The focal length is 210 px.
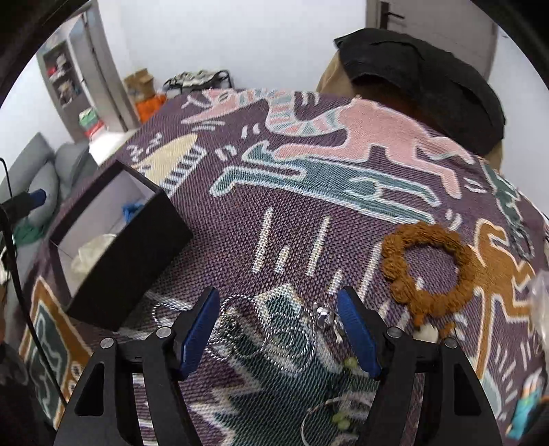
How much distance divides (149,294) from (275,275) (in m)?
0.105

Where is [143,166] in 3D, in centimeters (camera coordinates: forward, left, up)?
(23.7, 18.5, 9.6)

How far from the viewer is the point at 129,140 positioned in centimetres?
28.2

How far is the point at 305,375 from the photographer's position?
113mm

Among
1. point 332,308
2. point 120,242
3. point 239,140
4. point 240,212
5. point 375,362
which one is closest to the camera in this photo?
point 375,362

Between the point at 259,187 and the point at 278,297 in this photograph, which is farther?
the point at 259,187

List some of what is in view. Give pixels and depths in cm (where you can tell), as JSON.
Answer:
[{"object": "patterned blanket", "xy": [308, 205], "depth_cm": 18.1}, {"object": "brown beaded bracelet", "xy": [425, 268]}, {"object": "silver chain necklace", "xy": [268, 329]}]

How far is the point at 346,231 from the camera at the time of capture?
0.166 m

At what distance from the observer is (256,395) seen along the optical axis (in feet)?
0.350

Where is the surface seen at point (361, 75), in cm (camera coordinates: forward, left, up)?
(31.9, -17.4, 33.3)

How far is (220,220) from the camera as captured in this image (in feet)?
0.588

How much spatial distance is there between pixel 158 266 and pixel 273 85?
169.3 cm

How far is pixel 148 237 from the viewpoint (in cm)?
12.8

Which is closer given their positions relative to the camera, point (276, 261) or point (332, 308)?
point (332, 308)

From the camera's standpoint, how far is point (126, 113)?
175.5 centimetres

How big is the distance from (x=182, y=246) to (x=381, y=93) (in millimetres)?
497

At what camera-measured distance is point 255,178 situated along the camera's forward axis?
0.666ft

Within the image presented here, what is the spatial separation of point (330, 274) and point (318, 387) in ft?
0.265
